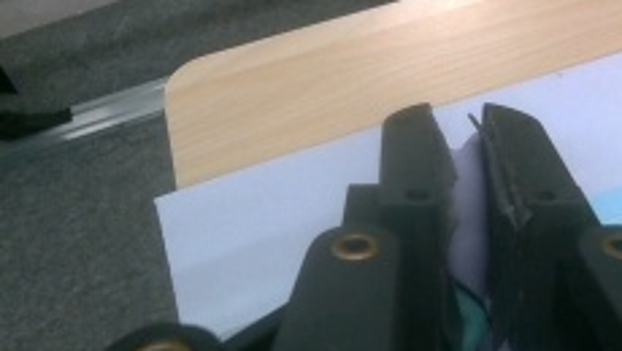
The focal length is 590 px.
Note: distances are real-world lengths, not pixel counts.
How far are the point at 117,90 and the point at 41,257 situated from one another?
14.16 inches

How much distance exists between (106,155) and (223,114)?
88.1cm

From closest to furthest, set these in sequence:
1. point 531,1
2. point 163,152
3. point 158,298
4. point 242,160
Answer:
point 242,160, point 531,1, point 158,298, point 163,152

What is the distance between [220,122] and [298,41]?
0.068 metres

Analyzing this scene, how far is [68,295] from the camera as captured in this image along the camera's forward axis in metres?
1.017

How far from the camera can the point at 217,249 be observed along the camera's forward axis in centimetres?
25.9

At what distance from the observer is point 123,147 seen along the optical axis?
1.149 metres

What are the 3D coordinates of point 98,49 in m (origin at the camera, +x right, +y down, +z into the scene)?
(-0.445, -0.271, 1.308)

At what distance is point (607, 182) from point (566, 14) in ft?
0.425

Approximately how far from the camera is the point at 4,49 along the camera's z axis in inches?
53.12

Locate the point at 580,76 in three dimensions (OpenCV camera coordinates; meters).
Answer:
(0.133, -0.048, 0.272)

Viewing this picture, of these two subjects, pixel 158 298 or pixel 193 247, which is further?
pixel 158 298

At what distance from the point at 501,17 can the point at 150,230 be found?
835mm

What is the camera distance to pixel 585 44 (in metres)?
0.310

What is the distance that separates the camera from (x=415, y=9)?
0.342 meters

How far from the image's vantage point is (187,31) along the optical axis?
130.0 centimetres

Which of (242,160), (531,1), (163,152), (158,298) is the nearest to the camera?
(242,160)

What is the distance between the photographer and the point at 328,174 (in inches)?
10.54

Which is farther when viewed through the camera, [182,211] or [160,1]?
[160,1]

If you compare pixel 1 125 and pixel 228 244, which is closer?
pixel 228 244

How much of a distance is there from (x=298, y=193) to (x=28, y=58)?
123.9cm

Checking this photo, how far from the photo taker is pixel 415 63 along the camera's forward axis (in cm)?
32.2

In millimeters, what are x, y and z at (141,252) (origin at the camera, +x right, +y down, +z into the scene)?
(-272, 124, 1035)
